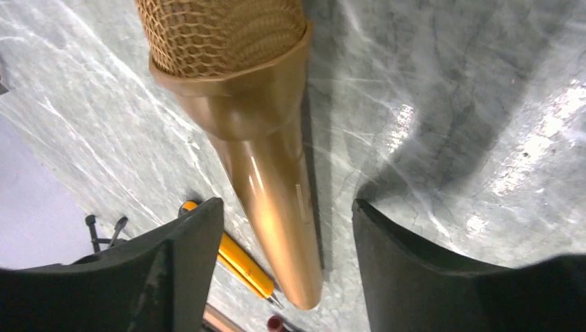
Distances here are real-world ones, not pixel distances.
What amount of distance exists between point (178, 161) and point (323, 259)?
13.0cm

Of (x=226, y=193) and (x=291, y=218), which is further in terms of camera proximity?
(x=226, y=193)

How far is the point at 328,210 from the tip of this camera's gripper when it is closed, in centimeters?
3.2

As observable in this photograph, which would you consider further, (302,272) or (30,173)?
(30,173)

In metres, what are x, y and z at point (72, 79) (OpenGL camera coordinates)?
(-0.171, 0.064, -0.225)

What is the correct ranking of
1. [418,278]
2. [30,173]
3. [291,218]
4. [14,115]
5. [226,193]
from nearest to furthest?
1. [418,278]
2. [291,218]
3. [226,193]
4. [14,115]
5. [30,173]

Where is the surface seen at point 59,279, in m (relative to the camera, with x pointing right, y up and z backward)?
(-0.038, -0.018, -0.048)

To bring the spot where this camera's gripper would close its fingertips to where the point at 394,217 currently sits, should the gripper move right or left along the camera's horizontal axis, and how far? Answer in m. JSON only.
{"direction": "right", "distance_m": 0.053}

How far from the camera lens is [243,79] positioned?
0.272 feet

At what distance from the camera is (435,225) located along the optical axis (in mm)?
136

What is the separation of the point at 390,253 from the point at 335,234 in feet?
0.33

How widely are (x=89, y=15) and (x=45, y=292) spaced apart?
169 mm

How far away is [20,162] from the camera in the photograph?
0.46 metres

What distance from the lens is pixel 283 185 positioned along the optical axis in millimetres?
122

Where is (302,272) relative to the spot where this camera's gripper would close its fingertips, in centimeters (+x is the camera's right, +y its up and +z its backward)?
(0.8, -4.3, -2.2)

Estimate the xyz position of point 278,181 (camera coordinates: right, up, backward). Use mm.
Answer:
(-8, -7, -119)

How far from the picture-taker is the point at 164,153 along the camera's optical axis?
0.23 m

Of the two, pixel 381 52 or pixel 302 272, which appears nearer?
pixel 381 52

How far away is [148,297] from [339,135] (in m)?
0.09

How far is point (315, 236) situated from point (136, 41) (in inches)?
5.55

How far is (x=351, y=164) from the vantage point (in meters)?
0.14

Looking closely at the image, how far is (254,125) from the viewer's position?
3.78 inches

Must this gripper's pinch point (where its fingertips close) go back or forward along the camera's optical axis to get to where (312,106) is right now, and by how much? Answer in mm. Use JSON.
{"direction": "back", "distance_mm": 23}

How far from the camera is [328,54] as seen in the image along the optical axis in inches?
4.21

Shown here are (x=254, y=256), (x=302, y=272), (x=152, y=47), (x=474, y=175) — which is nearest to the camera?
(x=152, y=47)

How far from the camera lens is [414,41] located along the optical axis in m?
0.09

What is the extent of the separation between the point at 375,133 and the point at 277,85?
4.9 cm
